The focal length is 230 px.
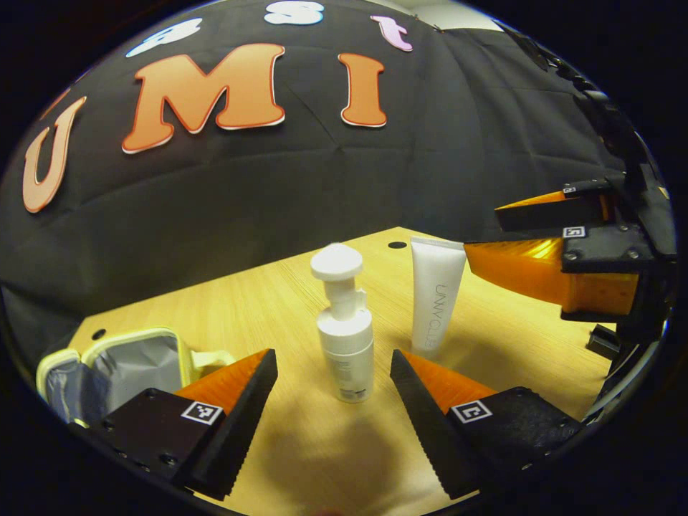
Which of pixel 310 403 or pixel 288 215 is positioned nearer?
pixel 310 403

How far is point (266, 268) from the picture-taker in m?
0.577

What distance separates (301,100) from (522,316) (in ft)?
2.331

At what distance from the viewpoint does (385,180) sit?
680 millimetres

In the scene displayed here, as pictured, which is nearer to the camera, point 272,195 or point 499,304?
point 499,304

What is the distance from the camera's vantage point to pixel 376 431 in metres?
0.167

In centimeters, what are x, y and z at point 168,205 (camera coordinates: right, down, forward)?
(-39.6, -13.9, 39.5)

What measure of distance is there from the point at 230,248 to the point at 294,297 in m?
0.238

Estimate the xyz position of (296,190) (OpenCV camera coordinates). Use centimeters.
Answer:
(-12.1, -19.8, 55.6)

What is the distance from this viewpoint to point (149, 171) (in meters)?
0.334

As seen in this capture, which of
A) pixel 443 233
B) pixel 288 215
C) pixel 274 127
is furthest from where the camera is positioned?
pixel 443 233

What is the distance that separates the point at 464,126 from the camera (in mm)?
615

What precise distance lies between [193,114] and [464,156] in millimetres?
844

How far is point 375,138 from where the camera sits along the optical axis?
59.5 cm

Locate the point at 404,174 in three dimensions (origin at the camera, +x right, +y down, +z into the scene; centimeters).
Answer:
(20.5, -31.7, 70.5)

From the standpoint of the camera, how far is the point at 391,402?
0.203m

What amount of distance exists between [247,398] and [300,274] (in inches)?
18.00

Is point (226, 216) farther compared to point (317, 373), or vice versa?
point (226, 216)

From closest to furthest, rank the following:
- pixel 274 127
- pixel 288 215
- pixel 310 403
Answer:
1. pixel 310 403
2. pixel 274 127
3. pixel 288 215

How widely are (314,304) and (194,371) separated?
245 mm

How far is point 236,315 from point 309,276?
0.641 feet

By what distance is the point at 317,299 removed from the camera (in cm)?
42.0

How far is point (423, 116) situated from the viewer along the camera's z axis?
0.610 meters
